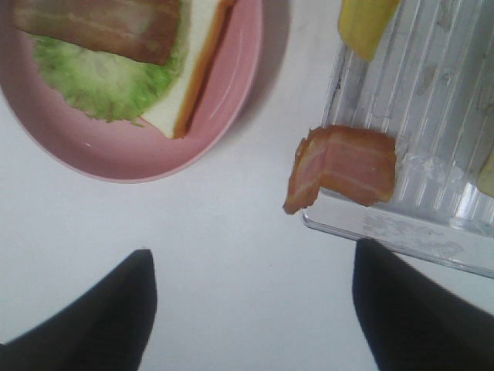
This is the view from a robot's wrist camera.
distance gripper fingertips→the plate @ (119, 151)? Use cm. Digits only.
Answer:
21
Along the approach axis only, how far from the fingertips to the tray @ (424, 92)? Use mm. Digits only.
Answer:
144
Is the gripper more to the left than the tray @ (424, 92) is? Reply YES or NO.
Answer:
YES
